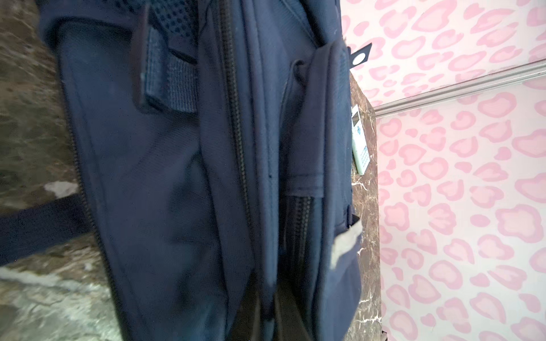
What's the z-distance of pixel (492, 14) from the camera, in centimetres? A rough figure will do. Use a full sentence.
From where the picture was taken, pixel (492, 14) is about 42cm away.

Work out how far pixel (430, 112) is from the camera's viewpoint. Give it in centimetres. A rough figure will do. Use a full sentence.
As far as I can tell, pixel (430, 112) is 67cm from the camera.

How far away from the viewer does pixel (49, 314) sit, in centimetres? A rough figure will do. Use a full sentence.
Pixel (49, 314) lies at roughly 11cm from the camera.

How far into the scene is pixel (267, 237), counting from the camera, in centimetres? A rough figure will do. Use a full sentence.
The camera's distance to pixel (267, 237) comes out to 8cm.

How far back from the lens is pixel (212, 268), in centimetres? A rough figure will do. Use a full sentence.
The camera depth at pixel (212, 268) is 12cm.

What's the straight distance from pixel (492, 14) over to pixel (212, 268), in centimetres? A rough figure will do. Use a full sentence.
A string stretched from pixel (492, 14) to pixel (212, 268) would measure 72cm.

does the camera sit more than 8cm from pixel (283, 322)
No

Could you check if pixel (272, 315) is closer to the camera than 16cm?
Yes

